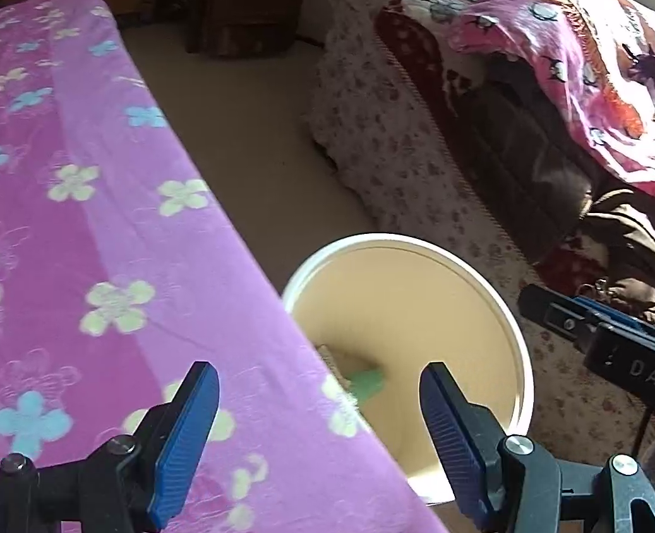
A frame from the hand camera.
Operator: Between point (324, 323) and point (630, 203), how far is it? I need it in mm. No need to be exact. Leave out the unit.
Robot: 509
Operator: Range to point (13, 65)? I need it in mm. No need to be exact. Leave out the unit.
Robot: 281
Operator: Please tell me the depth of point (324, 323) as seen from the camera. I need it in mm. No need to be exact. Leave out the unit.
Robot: 484
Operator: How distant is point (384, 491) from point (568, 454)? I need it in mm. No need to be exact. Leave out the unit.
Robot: 687
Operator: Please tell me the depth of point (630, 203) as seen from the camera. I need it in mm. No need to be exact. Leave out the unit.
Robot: 465
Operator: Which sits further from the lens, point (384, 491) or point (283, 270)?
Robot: point (283, 270)
